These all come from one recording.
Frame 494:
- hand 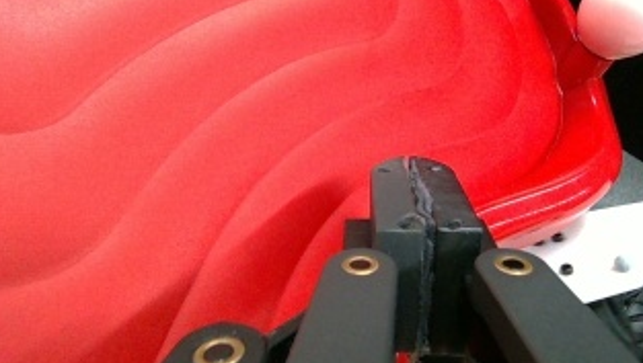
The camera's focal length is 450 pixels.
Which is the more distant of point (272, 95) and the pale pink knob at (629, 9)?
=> pale pink knob at (629, 9)
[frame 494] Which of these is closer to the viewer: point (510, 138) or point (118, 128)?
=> point (118, 128)
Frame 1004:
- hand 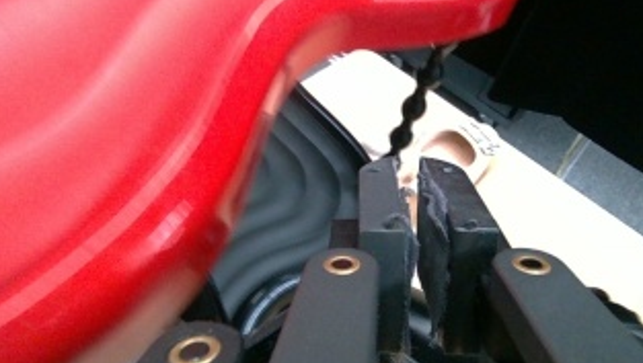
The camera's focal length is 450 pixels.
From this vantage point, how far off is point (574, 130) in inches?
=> 58.3
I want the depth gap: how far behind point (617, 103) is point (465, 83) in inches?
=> 10.1
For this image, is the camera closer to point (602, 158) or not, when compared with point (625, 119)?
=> nope
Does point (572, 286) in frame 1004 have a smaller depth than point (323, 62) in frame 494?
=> yep
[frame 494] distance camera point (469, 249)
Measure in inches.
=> 3.0
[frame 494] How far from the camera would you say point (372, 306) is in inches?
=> 2.4
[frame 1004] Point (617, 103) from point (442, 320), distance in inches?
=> 55.4
